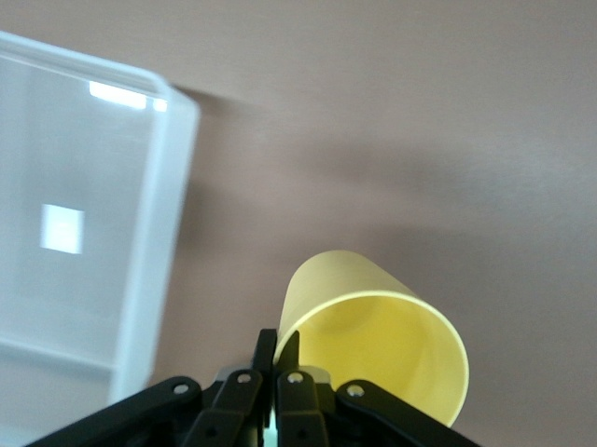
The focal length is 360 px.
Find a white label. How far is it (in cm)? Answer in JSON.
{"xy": [61, 223], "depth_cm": 35.1}
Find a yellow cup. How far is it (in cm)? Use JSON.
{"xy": [366, 328], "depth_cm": 23.2}
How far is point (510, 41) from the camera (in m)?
0.305
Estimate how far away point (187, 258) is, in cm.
35.7
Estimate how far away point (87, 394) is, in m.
0.357
